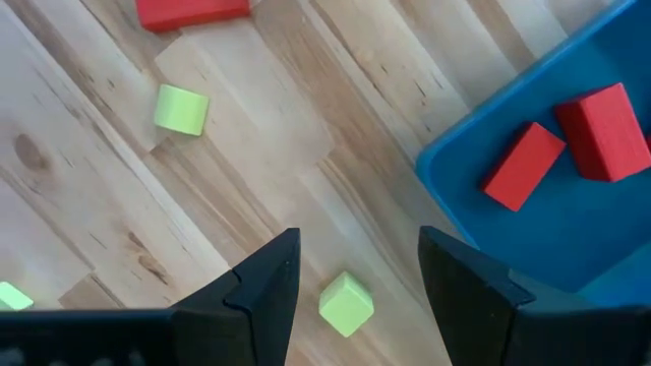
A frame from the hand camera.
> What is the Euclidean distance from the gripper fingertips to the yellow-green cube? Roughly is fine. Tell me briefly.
0.14m away.
